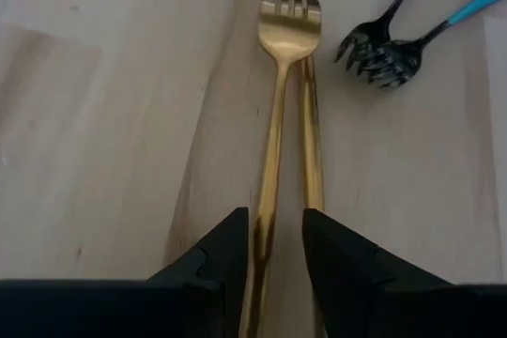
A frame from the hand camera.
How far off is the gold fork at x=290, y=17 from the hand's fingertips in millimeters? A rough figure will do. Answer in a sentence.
I'd put it at 91 millimeters.

